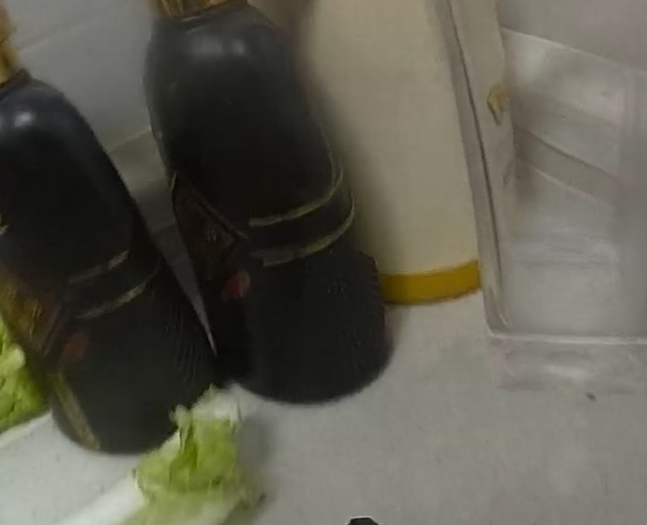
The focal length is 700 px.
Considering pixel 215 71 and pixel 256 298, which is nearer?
pixel 215 71

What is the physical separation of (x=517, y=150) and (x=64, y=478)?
0.544 ft

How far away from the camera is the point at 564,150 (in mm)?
191

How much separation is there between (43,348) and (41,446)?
4.8cm

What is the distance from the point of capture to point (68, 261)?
16.3 centimetres

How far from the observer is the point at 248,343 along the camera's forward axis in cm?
18.8

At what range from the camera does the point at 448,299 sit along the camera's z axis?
22.2cm

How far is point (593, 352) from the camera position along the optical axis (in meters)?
0.179

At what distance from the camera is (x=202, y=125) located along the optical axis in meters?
0.161

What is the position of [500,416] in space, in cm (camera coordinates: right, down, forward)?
(4.8, 3.9, 18.1)

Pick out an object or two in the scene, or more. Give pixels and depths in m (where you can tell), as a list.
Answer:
- clear glass tumbler (567, 140)
- white countertop (483, 468): 0.169 m

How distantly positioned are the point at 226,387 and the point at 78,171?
0.083 m

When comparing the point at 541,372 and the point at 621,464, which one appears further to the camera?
the point at 541,372

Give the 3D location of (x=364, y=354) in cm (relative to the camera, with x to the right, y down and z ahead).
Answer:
(1.2, 2.5, 19.6)

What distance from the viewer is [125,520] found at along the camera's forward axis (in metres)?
0.167

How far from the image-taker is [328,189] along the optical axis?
0.173 meters
